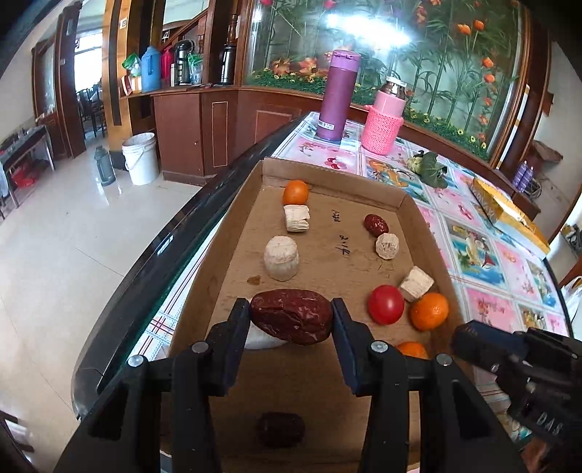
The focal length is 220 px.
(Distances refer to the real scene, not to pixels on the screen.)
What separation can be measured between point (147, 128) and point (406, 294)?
7.157 ft

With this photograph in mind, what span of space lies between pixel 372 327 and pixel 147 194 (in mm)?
1777

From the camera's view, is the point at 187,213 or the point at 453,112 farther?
the point at 453,112

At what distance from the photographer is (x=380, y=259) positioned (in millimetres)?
222

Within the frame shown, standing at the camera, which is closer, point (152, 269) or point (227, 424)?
point (227, 424)

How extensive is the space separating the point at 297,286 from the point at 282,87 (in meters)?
1.383

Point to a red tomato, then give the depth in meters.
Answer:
[386,305], 0.155 meters

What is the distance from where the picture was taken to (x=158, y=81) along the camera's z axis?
3.504 feet

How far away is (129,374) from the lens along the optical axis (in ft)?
0.178

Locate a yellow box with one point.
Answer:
(506, 207)

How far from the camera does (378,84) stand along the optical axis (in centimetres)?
102.0

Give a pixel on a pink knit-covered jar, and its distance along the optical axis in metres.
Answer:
[387, 116], 0.388 metres

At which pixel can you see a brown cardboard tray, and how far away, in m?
[327, 175], 0.274 m

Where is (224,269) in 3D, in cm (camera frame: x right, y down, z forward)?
(-5.5, 2.1, 18.4)

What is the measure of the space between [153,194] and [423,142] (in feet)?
6.233

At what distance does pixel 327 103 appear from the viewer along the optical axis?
0.415m

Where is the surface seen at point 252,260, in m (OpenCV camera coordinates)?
(-0.033, 0.014, 0.200)

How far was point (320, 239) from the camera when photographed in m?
0.229

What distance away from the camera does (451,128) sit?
3.396ft

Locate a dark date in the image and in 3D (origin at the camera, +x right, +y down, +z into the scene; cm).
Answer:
(280, 429), at (-0.5, 10.2, 9.2)

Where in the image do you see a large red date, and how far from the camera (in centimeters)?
(291,318), 10.5 centimeters

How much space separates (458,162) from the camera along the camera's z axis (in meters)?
1.083

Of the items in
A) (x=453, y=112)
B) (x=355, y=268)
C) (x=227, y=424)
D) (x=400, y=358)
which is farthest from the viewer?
(x=453, y=112)
